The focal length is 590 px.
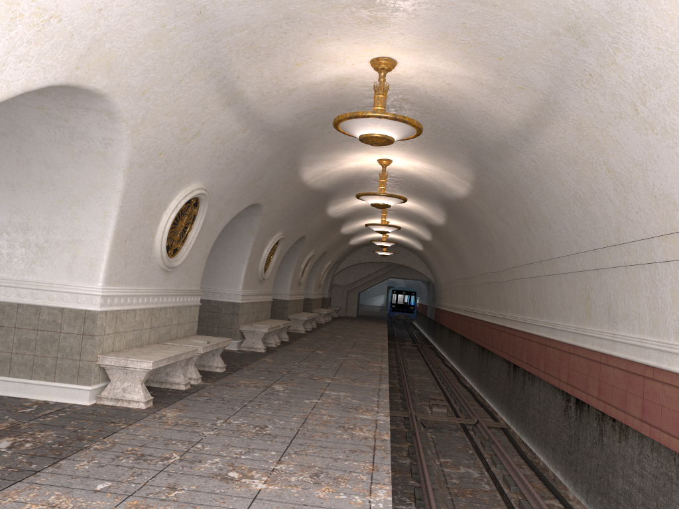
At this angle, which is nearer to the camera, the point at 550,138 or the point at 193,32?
the point at 193,32

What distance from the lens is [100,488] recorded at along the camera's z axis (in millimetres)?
3821

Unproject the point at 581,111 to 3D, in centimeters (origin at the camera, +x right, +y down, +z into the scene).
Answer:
(227, -135, 551)

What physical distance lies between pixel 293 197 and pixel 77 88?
25.3 feet

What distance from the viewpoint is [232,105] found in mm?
6702

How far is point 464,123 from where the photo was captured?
794cm

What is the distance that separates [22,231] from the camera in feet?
20.5

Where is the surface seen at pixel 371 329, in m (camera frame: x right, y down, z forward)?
(1.25, 2.93, 22.89)

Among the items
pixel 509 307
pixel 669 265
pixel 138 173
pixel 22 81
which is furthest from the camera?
pixel 509 307

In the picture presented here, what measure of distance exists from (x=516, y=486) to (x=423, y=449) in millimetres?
1789

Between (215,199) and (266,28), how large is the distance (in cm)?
360

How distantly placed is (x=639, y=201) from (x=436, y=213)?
10.0 metres

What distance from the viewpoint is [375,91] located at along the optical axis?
654 centimetres

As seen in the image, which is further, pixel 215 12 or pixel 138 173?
pixel 138 173

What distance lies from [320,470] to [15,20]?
377cm

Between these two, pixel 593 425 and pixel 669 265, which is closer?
pixel 669 265

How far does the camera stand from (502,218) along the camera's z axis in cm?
1069

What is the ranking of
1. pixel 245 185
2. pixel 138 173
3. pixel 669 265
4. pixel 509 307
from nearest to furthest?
pixel 669 265 < pixel 138 173 < pixel 245 185 < pixel 509 307

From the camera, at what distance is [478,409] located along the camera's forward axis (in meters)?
13.5

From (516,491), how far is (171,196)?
231 inches

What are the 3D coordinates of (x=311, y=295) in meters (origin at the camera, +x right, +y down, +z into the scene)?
(-1.13, 1.67, 24.07)

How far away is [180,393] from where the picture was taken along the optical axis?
23.4 feet

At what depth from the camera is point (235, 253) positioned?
1212 centimetres
